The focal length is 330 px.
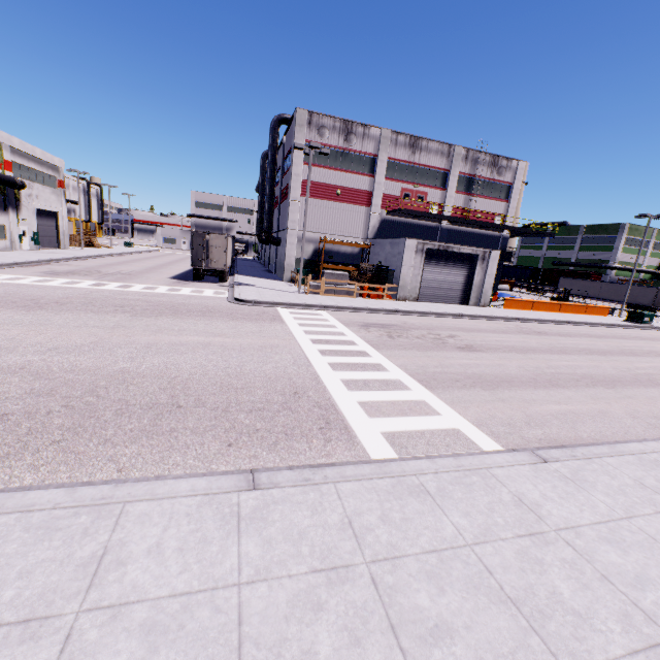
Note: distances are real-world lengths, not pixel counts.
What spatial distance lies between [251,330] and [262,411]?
6.96 metres

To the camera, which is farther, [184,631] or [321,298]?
[321,298]

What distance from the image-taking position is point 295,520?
3957 mm

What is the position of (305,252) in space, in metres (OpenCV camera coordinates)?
(-2.33, -7.49, 31.77)

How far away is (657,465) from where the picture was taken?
6.10 meters

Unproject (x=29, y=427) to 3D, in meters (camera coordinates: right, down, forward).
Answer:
(-5.10, 1.65, 5.59)

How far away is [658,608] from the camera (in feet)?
11.0

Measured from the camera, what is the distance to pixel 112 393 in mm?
7066

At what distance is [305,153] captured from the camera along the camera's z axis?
22.9 m

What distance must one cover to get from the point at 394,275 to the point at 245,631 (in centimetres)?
2583

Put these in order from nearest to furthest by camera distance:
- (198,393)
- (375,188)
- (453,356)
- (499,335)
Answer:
(198,393) → (453,356) → (499,335) → (375,188)

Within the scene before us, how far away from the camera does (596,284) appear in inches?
2099

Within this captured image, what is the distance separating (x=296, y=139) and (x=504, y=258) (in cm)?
2495

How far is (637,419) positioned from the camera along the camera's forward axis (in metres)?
8.84

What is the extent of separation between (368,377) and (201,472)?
224 inches

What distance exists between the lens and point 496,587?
340 centimetres

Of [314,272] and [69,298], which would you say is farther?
[314,272]

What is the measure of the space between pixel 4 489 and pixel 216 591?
3286 mm

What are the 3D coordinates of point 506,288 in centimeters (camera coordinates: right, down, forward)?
(2340, -553, 4366)

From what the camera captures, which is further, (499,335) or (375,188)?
(375,188)

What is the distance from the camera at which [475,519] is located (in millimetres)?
4293

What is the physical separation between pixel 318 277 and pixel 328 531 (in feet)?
97.8

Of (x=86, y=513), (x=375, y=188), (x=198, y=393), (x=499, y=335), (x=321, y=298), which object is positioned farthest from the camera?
(x=375, y=188)
